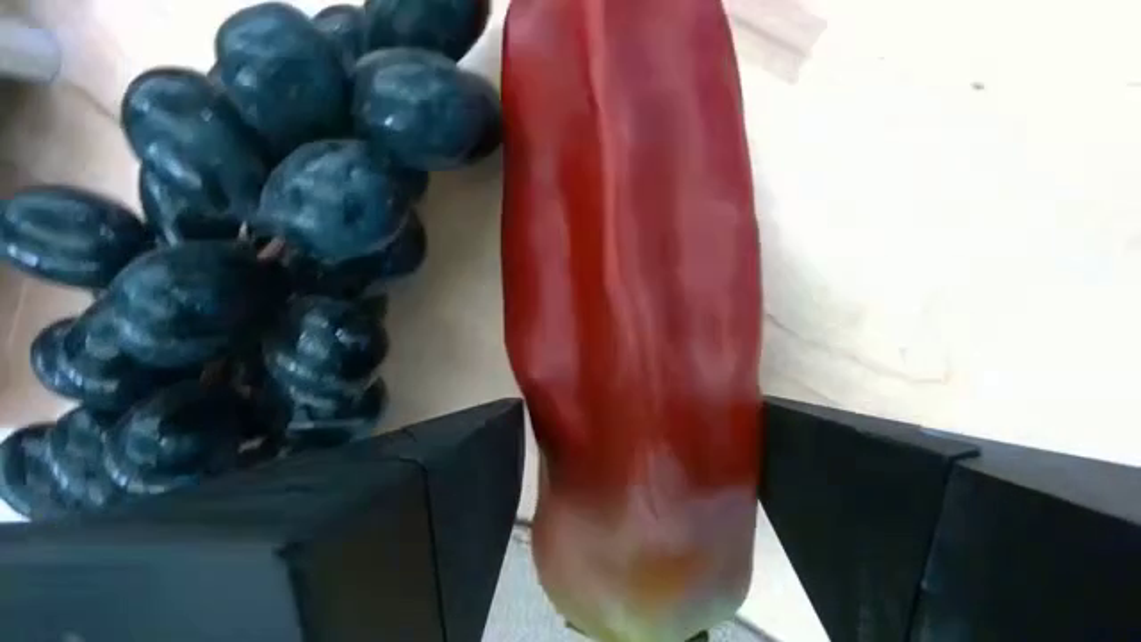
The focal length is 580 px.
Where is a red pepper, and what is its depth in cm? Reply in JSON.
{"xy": [633, 304], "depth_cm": 8.8}
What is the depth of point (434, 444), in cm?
6.8
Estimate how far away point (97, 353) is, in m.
0.101
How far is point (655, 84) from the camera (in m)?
0.087
